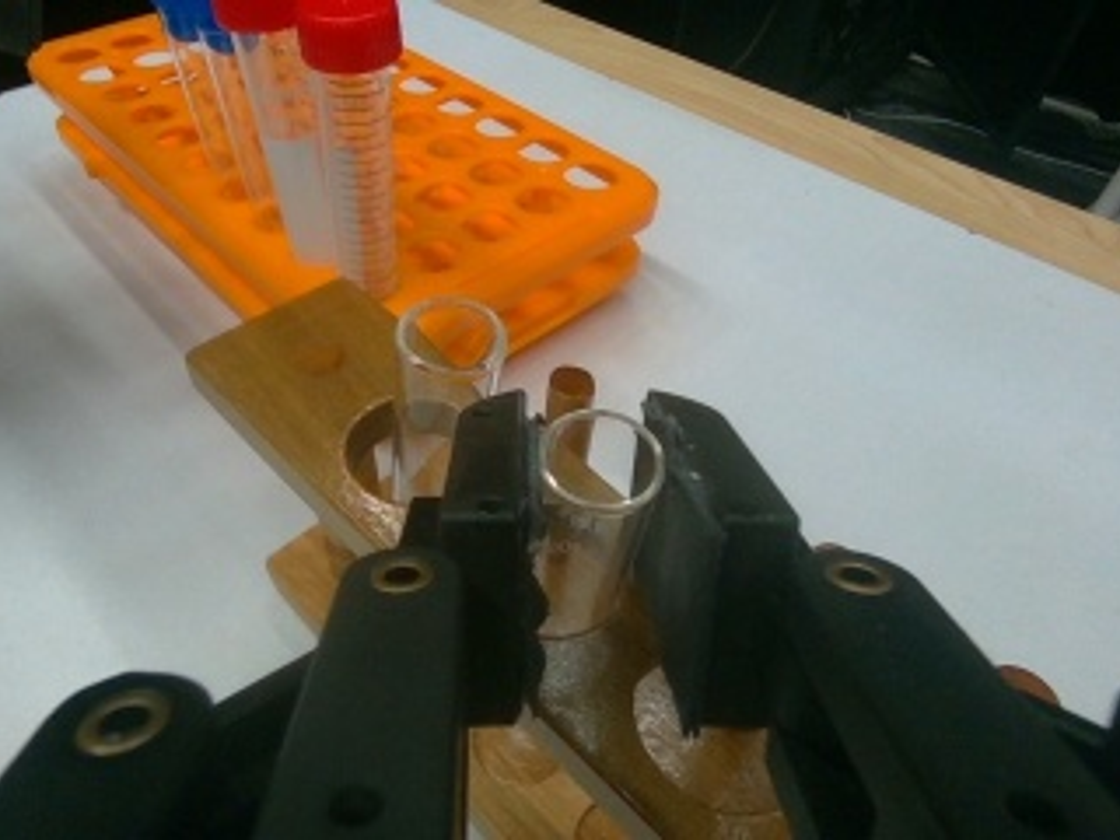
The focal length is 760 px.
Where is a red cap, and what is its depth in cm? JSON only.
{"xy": [344, 54], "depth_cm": 15.2}
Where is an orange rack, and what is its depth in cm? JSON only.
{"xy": [523, 204], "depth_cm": 24.4}
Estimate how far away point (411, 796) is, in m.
0.049
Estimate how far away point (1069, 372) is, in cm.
26.2
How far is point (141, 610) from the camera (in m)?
0.194
